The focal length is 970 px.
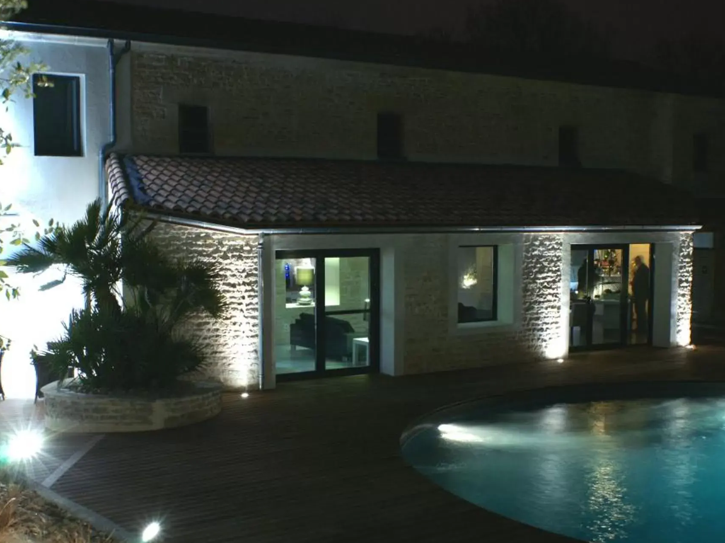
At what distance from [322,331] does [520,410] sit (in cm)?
371

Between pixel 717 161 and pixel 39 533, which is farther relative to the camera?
pixel 717 161

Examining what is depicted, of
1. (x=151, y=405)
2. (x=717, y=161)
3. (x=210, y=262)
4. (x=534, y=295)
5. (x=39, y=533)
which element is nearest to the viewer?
(x=39, y=533)

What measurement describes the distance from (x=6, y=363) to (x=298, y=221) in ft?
17.7

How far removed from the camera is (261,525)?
868 cm

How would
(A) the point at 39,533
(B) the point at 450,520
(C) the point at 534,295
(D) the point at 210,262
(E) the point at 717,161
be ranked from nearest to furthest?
(A) the point at 39,533 → (B) the point at 450,520 → (D) the point at 210,262 → (C) the point at 534,295 → (E) the point at 717,161

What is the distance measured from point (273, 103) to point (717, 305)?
42.5ft

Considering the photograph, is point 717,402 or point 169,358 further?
point 717,402

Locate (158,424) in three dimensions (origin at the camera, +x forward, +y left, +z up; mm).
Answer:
(12805, 2734, -2056)

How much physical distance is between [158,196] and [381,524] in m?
8.03

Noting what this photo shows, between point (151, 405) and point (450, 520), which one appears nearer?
point (450, 520)

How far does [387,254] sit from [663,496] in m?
7.44

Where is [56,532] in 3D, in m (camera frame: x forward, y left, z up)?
(6.37, 2.06, -1.76)

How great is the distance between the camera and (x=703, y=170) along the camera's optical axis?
24.6m

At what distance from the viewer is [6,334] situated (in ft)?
49.6

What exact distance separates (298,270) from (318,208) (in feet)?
4.12

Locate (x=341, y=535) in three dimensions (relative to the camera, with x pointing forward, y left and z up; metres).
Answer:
(8.42, 0.18, -2.32)

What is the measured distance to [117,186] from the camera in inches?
602

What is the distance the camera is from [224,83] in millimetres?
17674

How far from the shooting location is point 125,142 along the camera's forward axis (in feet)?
54.5

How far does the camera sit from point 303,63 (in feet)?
60.7

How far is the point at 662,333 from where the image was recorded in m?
20.9

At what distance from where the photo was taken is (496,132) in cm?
2119
